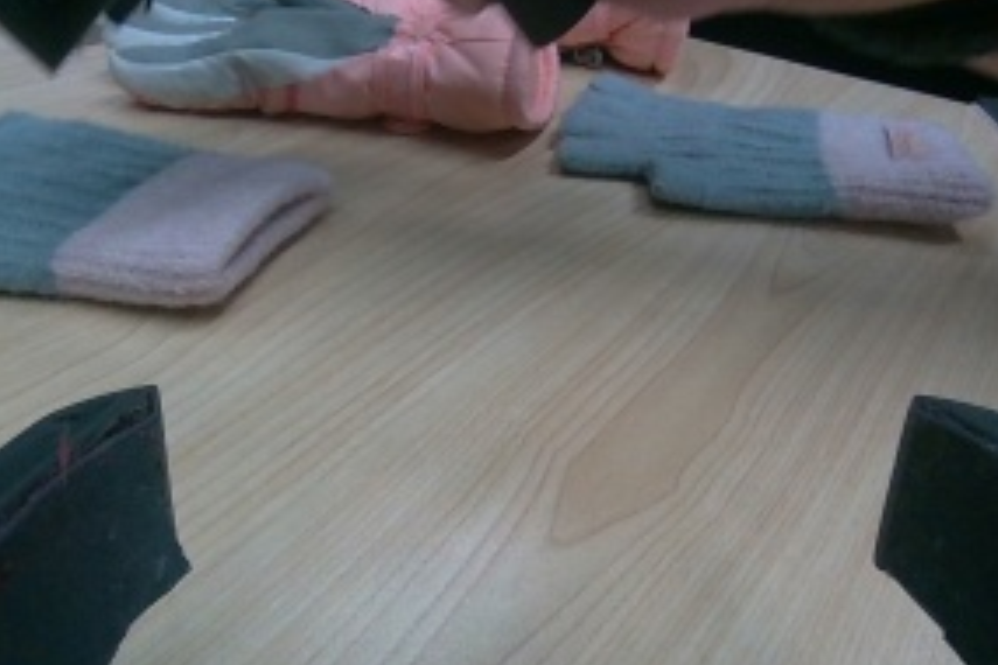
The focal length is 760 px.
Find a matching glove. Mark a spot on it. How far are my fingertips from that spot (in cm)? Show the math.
Where the fingertips would meet: pixel (520, 446), depth ≈ 11.4 cm
Matching glove: pixel (782, 162), depth ≈ 28.5 cm
Ahead = object depth - fingertip depth = 28.5 - 11.4 = 17.1 cm
Right of the fingertips ≈ 11.4 cm
Down from the fingertips ≈ -9.5 cm
Total distance = √(ahead² + right² + down²) = √(17.1² + 11.4² + (-9.5)²) = 22.6 cm
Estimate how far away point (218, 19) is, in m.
0.346
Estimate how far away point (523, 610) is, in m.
0.147
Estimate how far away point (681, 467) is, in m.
0.178
